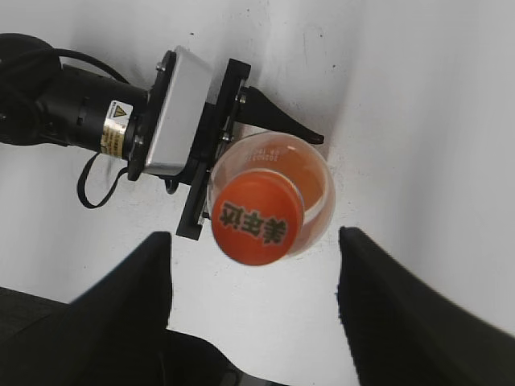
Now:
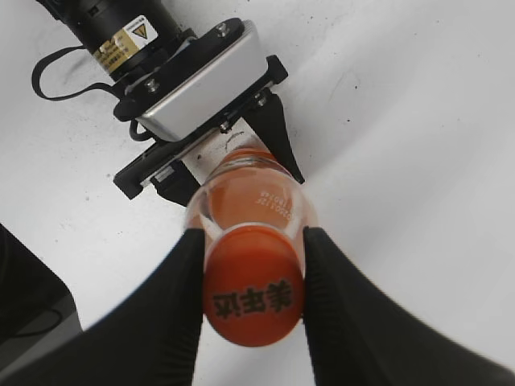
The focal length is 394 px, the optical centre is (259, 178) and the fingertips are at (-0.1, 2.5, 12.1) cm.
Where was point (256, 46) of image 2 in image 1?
[192, 59]
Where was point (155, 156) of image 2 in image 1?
[193, 194]
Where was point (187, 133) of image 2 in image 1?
[186, 157]
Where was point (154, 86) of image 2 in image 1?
[140, 139]
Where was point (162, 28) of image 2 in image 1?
[133, 99]
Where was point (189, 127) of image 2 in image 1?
[184, 152]
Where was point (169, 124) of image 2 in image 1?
[166, 159]
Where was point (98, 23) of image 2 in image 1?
[88, 127]
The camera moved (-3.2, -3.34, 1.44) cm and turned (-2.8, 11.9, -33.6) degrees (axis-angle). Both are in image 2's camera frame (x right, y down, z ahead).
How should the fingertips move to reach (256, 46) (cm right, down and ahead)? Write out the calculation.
Same point in image 1: (192, 59)
Lens distortion: small
With the camera's turn undone = (192, 59) rotated by (2.8, -11.9, 33.6) degrees = (196, -9)
Parallax in x = 196 - 256 = -60 px
Pixels from centre = 196 - 259 = -63 px
Depth = (focal length * move right - pixels from centre * move ahead) / parallax = (394 * (-3.2) - (-63) * 1.44) / (-60) = (-1260.8 - (-90.72)) / (-60) = -1170.08 / (-60) = 19.5 cm
Right of the camera = (x - centre x) * depth / focal length = (256 - 259) * 19.5 / 394 = -0.1 cm
Down from the camera = (y - centre y) * depth / focal length = (46 - 178) * 19.5 / 394 = -6.5 cm
Offset = (right, down, depth) - fingertips = (-0.1, -6.5, 19.5) - (-0.1, 2.5, 12.1) = (0.0, -9.0, 7.4) cm
Would closing now pinch that exact spot? no
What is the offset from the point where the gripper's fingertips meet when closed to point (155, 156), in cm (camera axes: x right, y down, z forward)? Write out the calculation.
Same point in image 1: (193, 194)
Lens distortion: small
With the camera's turn undone = (193, 194) rotated by (2.8, -11.9, 33.6) degrees = (117, 110)
Parallax in y = 110 - 156 = -46 px
Pixels from centre = 110 - 178 = -68 px
Depth = (focal length * move down - pixels from centre * move ahead) / parallax = (394 * (-3.34) - (-68) * 1.44) / (-46) = (-1315.96 - (-97.92)) / (-46) = -1218.04 / (-46) = 26.5 cm
Right of the camera = (x - centre x) * depth / focal length = (155 - 259) * 26.5 / 394 = -7.0 cm
Down from the camera = (y - centre y) * depth / focal length = (156 - 178) * 26.5 / 394 = -1.5 cm
Offset = (right, down, depth) - fingertips = (-7.0, -1.5, 26.5) - (-0.1, 2.5, 12.1) = (-6.9, -4.0, 14.4) cm
Would closing now pinch that exact spot? no
